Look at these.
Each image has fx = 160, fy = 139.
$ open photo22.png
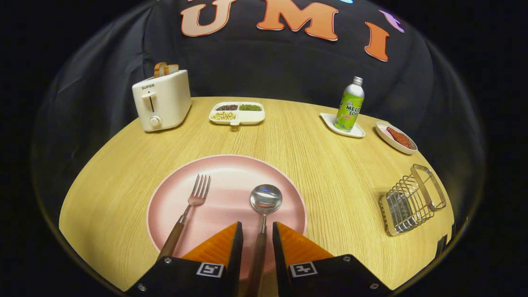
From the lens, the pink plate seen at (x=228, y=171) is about 24.3 centimeters away.
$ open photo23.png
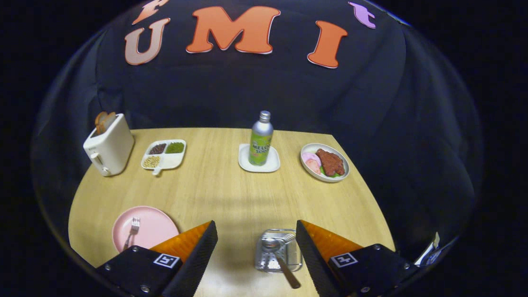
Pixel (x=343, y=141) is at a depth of 83.8 centimeters.
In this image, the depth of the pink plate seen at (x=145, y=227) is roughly 24.5 centimeters.
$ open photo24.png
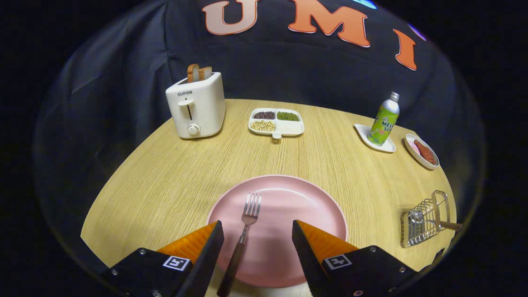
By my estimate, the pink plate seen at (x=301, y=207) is 22.6 centimeters from the camera.
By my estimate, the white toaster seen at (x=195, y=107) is 32.4 centimeters from the camera.
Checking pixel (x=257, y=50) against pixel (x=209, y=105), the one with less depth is pixel (x=209, y=105).
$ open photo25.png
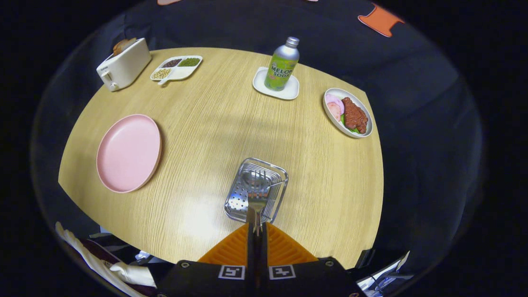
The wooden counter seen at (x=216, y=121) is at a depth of 35.2 centimeters.
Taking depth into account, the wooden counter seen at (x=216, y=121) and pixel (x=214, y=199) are 20.0 centimeters apart.
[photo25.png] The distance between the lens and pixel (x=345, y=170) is 36.2 centimeters.
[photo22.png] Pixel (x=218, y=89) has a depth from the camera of 66.5 centimeters.
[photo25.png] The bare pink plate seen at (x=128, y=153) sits 26.4 centimeters from the camera.
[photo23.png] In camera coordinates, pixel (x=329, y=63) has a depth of 53.1 centimeters.
